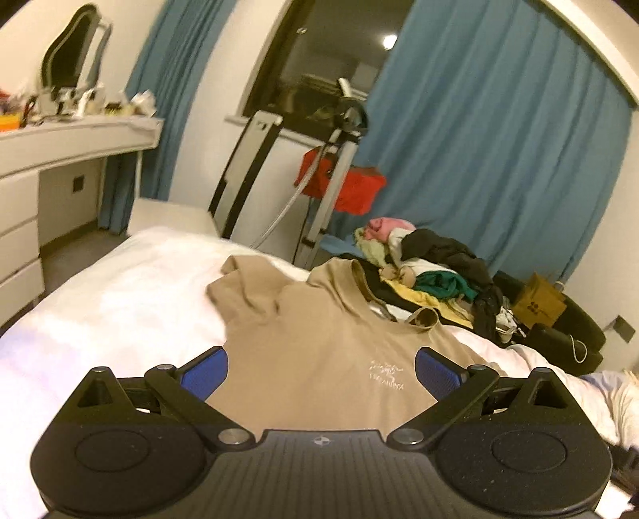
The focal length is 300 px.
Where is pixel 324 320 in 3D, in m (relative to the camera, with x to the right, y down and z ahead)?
(0.004, 0.067, 0.476)

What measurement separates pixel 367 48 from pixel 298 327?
5.404ft

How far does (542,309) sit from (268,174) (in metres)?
1.745

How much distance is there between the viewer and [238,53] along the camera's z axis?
4.082 ft

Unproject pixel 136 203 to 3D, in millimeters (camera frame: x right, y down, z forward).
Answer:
(-824, -330, 1106)

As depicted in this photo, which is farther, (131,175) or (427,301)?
(131,175)

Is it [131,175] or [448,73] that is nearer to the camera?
[448,73]

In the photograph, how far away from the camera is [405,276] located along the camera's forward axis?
1.202 meters

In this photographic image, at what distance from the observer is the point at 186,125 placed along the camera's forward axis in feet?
4.684

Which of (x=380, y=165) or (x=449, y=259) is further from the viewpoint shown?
(x=380, y=165)

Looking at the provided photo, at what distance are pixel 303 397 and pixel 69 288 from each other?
36.3 centimetres

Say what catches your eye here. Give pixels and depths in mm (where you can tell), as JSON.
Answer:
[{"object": "white bed", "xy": [112, 303], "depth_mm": 325}, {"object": "white dresser", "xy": [60, 159]}, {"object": "treadmill", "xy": [241, 170], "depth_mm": 1074}, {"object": "dark sofa", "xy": [559, 331]}, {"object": "red cloth", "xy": [347, 184]}, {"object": "tan T-shirt", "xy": [319, 339], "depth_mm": 434}]

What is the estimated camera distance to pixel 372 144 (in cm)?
135.9

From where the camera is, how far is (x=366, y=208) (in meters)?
1.171

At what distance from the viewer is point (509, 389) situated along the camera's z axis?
78mm

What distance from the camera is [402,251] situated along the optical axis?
4.032 feet

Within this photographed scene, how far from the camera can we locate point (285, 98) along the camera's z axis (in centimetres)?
146.9

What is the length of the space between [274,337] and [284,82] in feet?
5.210
